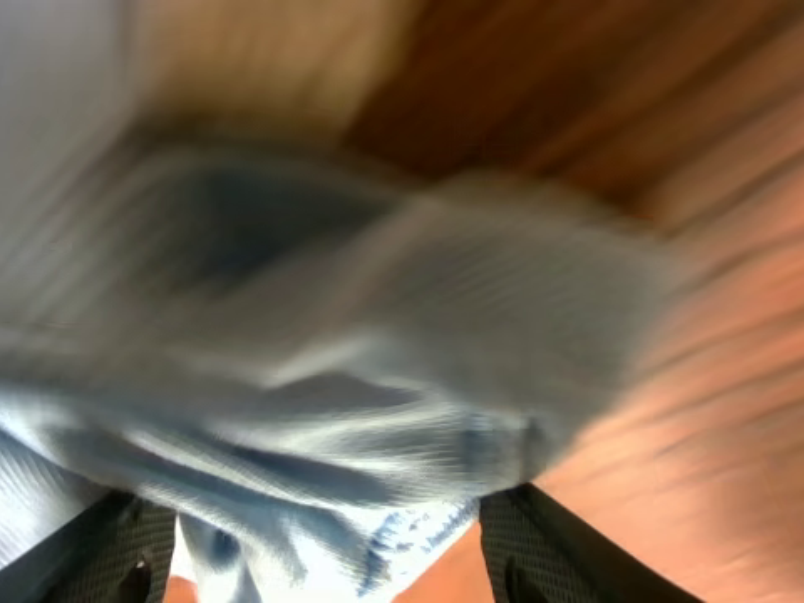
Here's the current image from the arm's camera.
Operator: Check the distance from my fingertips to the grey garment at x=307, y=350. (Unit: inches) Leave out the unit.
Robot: 1.3
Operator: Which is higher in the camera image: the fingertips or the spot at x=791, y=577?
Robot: the fingertips
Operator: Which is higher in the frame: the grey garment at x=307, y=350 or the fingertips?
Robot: the grey garment at x=307, y=350
